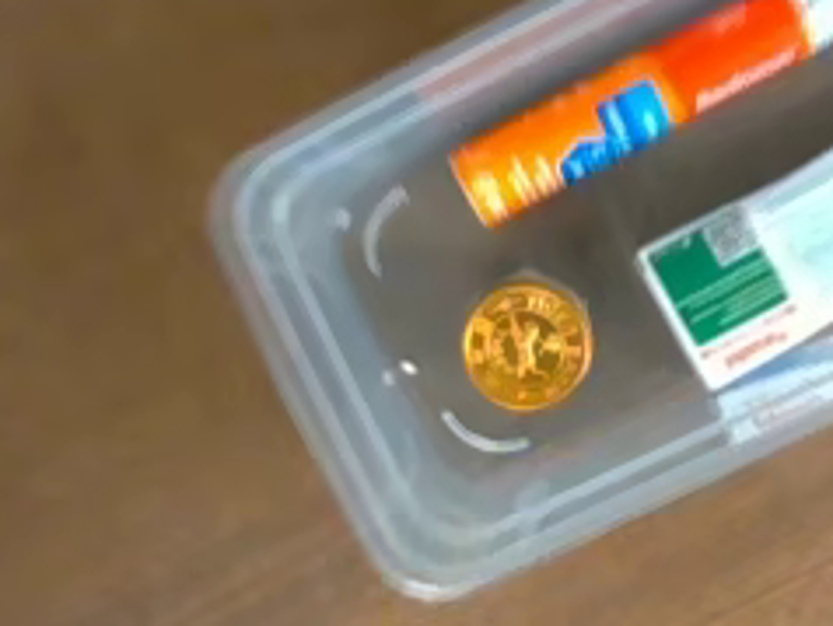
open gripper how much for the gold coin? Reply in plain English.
roughly 4.0 cm
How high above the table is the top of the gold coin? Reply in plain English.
It reaches 4.7 cm.
